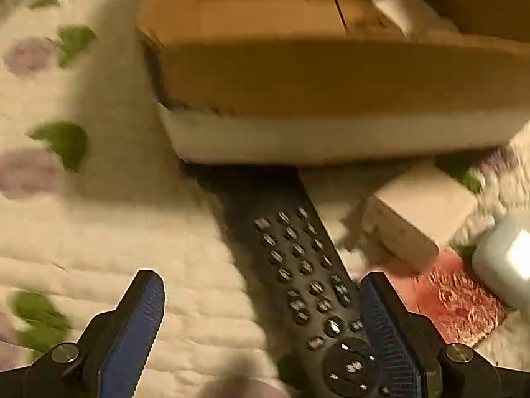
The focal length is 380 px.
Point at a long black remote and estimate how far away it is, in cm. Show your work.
Pixel: (272, 219)
Opposite edges: (278, 314), (351, 279)
Size in pixels = √((351 - 278)² + (314 - 279)²) = 81 px
True size ≈ 3.7 cm
Depth = focal length × true size / size in pixels = 380 × 3.7 / 81 = 17.4 cm
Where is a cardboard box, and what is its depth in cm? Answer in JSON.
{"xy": [275, 58], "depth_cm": 13.5}
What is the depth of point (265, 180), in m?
0.197
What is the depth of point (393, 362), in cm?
8.4
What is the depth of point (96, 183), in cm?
19.1
